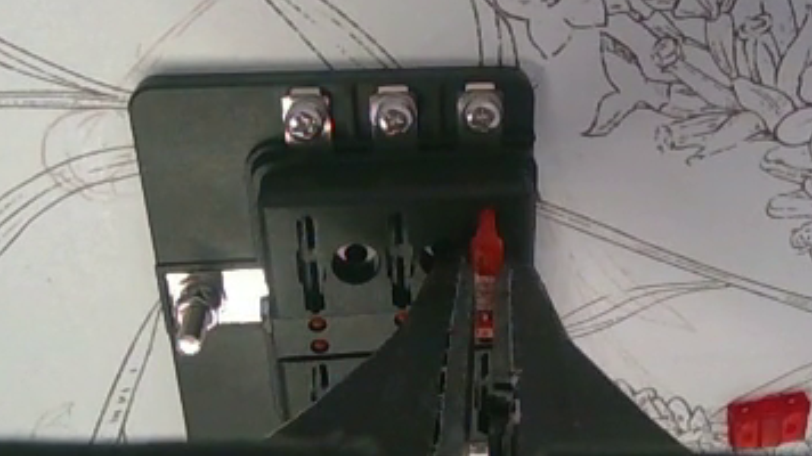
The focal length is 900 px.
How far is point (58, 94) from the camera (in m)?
0.156
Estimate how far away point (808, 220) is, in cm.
18.4
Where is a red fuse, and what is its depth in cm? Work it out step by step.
Position in the image: (762, 422)
Opposite edges: (727, 429), (808, 414)
Size in pixels = sqrt((808 - 727)^2 + (429 - 414)^2) = 82 px
True size: about 1.9 cm
Distance from the camera = focal length * true size / size in pixels = 900 * 1.9 / 82 = 20.9 cm
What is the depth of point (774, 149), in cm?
17.6
